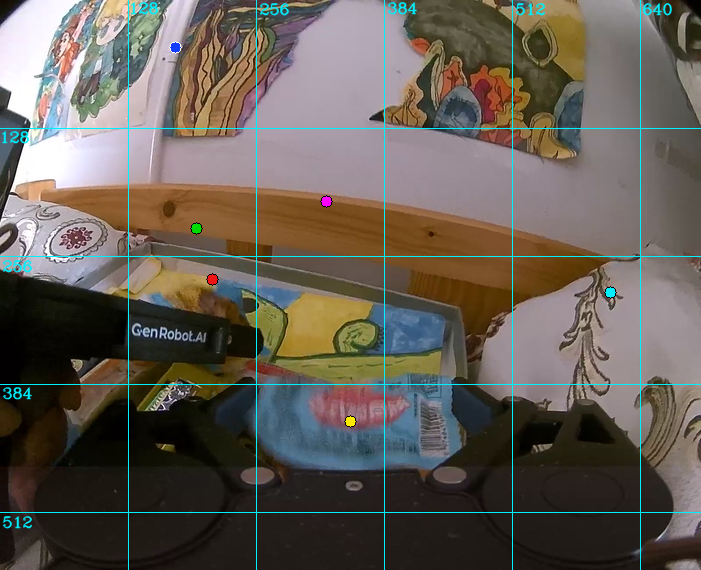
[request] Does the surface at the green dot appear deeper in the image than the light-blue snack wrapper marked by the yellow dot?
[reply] yes
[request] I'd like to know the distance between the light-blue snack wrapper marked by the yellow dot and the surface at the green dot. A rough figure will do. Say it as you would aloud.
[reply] twenty-nine centimetres
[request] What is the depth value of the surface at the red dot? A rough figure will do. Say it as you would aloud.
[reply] thirty-two centimetres
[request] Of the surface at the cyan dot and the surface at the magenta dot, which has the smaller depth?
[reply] the surface at the cyan dot
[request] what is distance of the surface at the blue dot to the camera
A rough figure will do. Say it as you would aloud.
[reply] thirty-one centimetres
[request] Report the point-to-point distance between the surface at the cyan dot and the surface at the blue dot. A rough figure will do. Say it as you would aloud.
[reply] fifty-seven centimetres
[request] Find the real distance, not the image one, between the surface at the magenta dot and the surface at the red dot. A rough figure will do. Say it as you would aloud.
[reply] fourteen centimetres
